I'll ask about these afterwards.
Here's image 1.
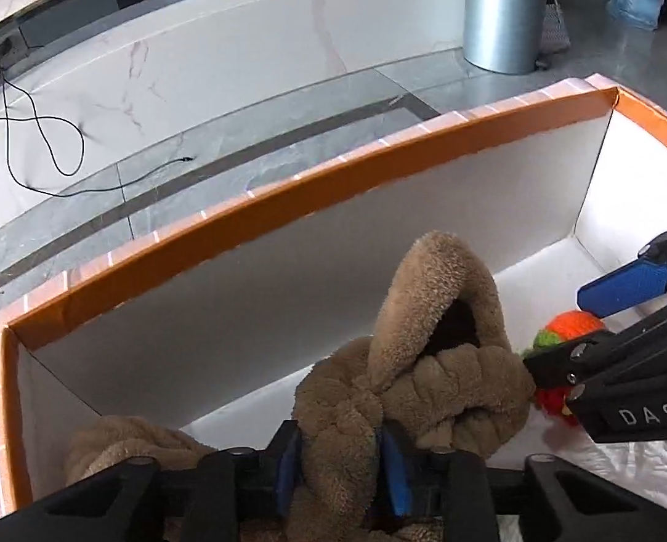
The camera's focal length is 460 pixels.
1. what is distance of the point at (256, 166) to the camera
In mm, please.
1050 millimetres or so.
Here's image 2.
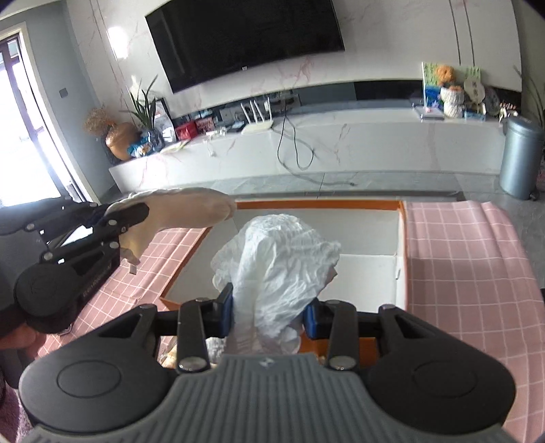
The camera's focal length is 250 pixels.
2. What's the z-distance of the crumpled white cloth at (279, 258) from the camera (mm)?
131 millimetres.
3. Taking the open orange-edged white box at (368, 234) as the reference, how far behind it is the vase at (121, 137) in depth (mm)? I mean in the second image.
The vase at (121, 137) is 1498 millimetres farther back.
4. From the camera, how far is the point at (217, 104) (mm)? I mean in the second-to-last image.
Roughly 1187 millimetres from the viewpoint.
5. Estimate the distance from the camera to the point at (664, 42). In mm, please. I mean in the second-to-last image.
Maybe 1566 millimetres.
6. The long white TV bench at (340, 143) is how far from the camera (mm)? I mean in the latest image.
Approximately 1334 millimetres.
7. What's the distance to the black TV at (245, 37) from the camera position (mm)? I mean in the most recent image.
Depth: 1175 millimetres.
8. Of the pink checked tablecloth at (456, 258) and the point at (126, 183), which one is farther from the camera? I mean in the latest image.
That would be the point at (126, 183).
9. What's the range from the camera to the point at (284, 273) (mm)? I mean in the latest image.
It's roughly 127 millimetres from the lens.
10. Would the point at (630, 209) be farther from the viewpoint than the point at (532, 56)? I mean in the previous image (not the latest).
no
